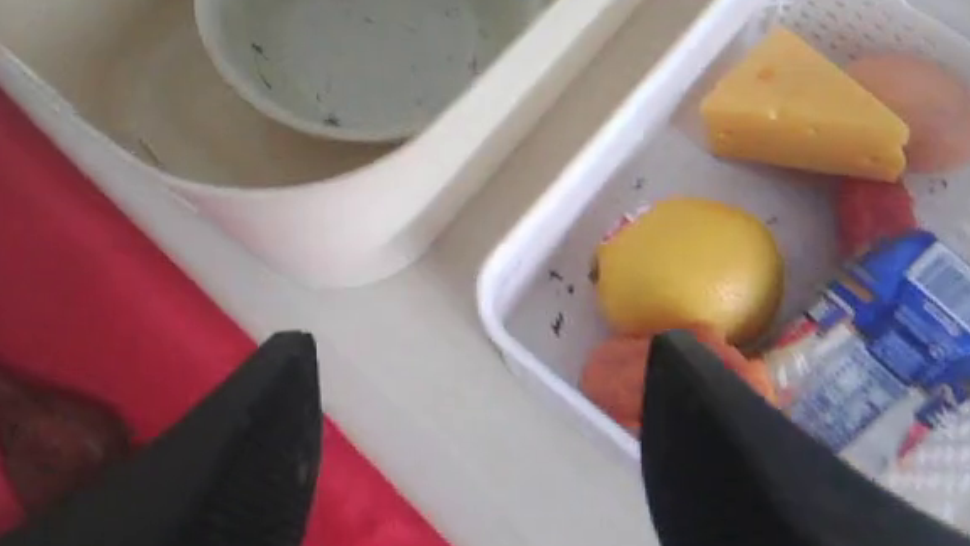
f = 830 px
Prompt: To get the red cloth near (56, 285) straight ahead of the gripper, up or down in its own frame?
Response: down

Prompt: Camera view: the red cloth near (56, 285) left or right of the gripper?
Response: left

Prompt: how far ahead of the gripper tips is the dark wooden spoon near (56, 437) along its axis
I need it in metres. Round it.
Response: 0.14 m

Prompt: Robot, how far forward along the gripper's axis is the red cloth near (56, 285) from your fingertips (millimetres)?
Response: 178 mm

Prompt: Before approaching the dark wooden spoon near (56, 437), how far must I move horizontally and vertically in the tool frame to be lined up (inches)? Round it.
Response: 6 in to the left, 5 in down

